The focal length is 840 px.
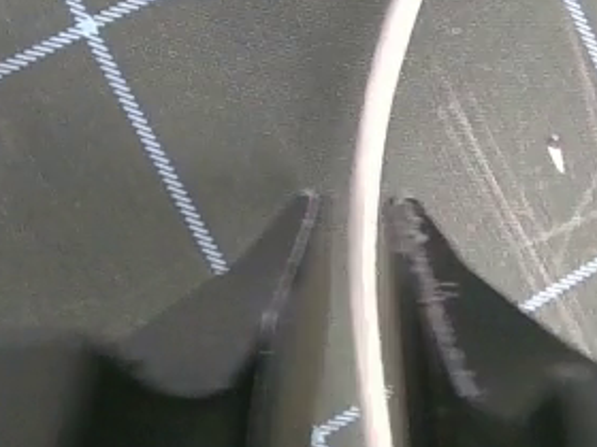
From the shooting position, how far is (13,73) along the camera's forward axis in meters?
0.188

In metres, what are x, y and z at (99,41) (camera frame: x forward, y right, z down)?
(0.189, -0.045, -0.041)

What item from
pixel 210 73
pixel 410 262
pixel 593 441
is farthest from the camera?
pixel 210 73

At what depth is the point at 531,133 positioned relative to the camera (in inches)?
7.99

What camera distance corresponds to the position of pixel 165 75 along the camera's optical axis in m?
0.192

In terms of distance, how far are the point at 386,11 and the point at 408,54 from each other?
0.011 meters

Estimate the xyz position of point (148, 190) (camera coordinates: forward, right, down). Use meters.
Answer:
(0.195, -0.034, -0.008)

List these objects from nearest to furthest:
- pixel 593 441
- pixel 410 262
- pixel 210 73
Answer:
pixel 593 441 < pixel 410 262 < pixel 210 73

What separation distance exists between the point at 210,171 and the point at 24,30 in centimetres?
5.2

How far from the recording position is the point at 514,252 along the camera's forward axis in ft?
0.677

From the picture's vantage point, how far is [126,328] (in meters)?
0.198

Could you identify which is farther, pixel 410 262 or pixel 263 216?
pixel 263 216

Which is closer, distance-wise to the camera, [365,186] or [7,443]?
[7,443]

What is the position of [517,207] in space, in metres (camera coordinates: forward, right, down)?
(0.205, 0.054, -0.004)

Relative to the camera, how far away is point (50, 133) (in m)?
0.191

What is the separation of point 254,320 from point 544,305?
0.132m

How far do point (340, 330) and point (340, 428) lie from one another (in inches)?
0.93

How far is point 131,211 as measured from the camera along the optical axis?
19.5cm

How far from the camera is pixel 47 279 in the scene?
195 millimetres

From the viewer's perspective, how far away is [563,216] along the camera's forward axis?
0.678 feet

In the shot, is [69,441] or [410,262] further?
[410,262]

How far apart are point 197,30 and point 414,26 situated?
2.03 inches

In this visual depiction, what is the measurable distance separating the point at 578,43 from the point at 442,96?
1.51 inches
